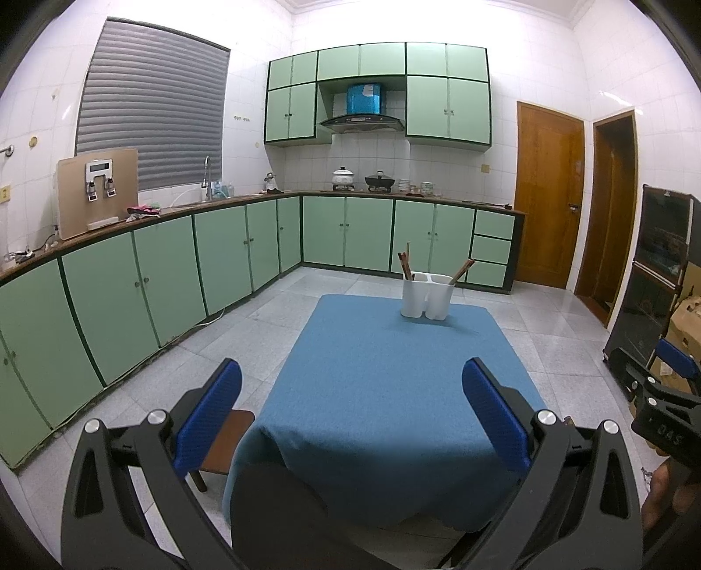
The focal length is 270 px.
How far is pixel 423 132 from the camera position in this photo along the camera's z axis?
207.7 centimetres

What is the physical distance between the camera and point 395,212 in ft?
7.685

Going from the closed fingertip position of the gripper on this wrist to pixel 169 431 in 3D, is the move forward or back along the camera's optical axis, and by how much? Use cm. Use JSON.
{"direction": "back", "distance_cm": 6.7}

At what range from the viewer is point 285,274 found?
102.24 inches

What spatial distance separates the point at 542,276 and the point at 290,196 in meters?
2.872

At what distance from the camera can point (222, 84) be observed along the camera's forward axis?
172.9cm

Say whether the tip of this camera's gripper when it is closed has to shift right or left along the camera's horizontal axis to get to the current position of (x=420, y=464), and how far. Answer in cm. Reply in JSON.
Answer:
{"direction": "right", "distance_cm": 11.6}

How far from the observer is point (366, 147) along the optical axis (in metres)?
2.678

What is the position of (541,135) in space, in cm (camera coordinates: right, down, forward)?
(202.4, -162.6, 200.4)

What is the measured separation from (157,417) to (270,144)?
3.166m

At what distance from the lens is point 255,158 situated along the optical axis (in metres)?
2.506

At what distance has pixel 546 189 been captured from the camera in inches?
87.03

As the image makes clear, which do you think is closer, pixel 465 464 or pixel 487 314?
pixel 465 464

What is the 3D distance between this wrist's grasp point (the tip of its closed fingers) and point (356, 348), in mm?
532

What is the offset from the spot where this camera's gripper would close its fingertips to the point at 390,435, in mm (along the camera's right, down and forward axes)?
(66, 217, 279)

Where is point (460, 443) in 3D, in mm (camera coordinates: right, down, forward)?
(186, 267, 380)

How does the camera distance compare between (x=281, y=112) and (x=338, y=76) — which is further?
(x=281, y=112)

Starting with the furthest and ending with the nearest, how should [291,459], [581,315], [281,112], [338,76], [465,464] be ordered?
[281,112] > [338,76] > [581,315] > [291,459] > [465,464]

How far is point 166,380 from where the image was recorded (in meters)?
1.082

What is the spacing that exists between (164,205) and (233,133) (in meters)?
1.027

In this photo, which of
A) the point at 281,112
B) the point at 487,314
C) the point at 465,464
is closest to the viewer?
the point at 465,464

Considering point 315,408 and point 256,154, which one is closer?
point 315,408

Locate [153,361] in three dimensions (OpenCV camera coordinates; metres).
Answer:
(-1.134, 0.420, 1.186)

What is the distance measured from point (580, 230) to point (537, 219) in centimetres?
60.0

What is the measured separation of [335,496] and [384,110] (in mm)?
3043

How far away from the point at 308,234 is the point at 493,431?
2.724 metres

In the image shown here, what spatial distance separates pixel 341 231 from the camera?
8.437 ft
